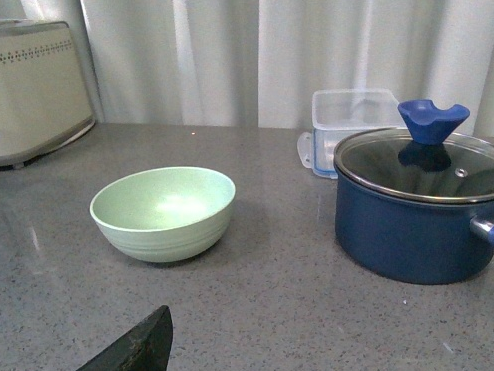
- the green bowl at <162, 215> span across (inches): 4.9
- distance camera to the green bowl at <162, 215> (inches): 17.3
